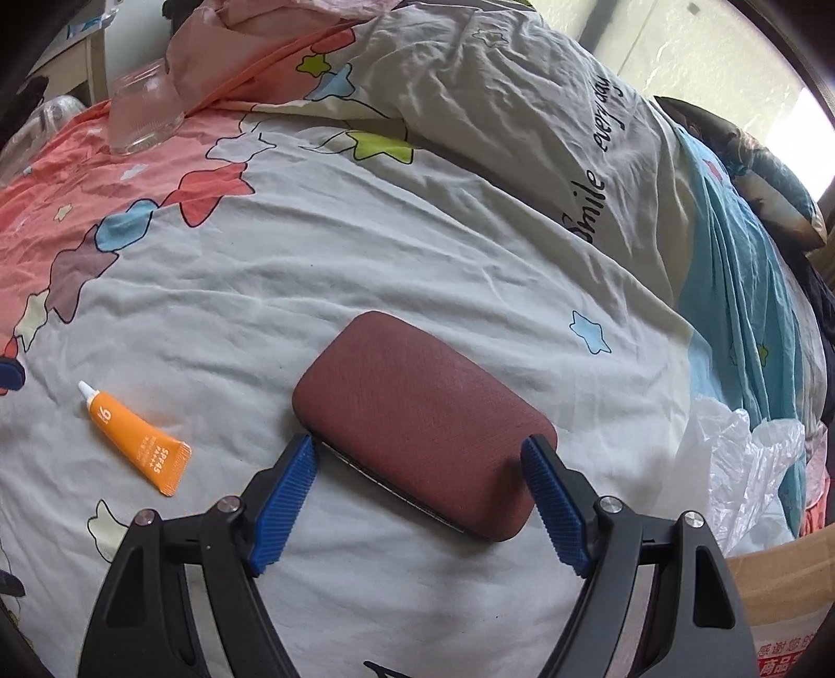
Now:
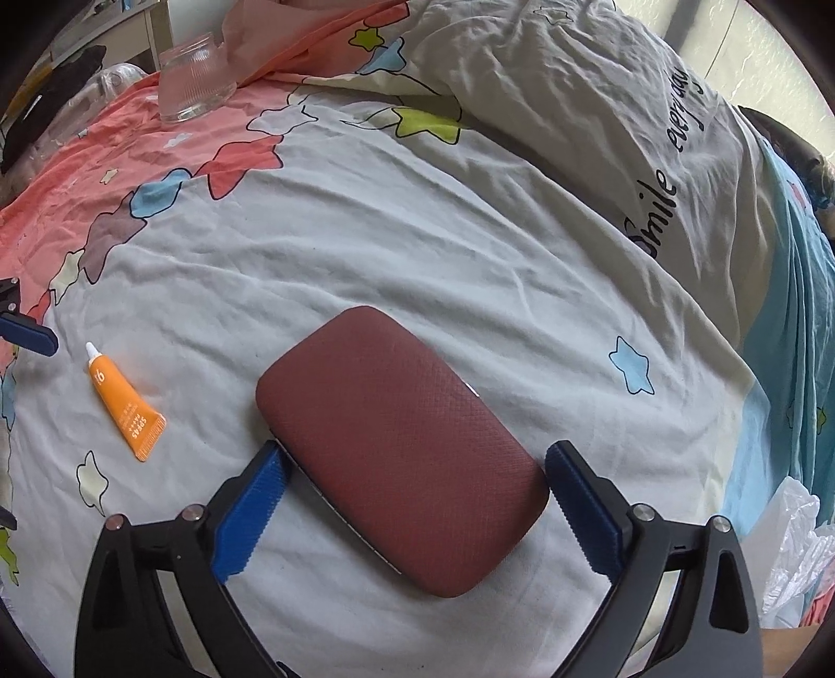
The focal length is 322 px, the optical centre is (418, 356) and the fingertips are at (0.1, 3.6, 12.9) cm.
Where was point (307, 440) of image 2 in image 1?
[354, 432]
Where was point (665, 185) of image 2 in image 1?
[595, 182]
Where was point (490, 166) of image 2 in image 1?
[445, 181]
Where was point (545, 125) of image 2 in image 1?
[489, 141]
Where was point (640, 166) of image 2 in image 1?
[572, 169]
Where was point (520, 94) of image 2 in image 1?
[465, 114]
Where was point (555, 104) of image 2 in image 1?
[497, 122]
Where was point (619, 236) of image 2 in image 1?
[561, 230]
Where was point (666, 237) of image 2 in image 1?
[599, 225]
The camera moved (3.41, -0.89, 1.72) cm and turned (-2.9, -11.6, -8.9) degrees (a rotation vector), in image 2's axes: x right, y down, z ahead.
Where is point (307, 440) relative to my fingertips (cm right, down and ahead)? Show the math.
Match in image 1: (354, 432)
Lens distortion: small
Without the rotation = (354, 432) rotated by (2.9, 11.6, 8.9) degrees = (411, 408)
Parallax in x = 411 − 307 = 104 px
Pixels from centre = 411 − 418 = -7 px
Depth = (focal length × move right − pixels from centre × move ahead) / parallax = (322 × 3.41 − (-7) × 1.72) / 104 = (1098.02 − (-12.04)) / 104 = 1110.06 / 104 = 10.7 cm
Right of the camera ≈ -4.0 cm
Down from the camera ≈ 3.0 cm
Offset = (right, down, depth) − fingertips = (-4.0, 3.0, 10.7) − (0.1, 3.6, 12.9) = (-4.1, -0.6, -2.2) cm
Between the fingers? maybe
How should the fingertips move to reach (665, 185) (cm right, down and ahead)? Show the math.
Match in image 1: (595, 182)
Lens distortion: too large to triangulate
Depth ≈ 13.4 cm
Right of the camera ≈ 15.5 cm
Down from the camera ≈ -10.7 cm
Offset = (right, down, depth) − fingertips = (15.5, -10.7, 13.4) − (0.1, 3.6, 12.9) = (15.4, -14.3, 0.5) cm
Between the fingers? no
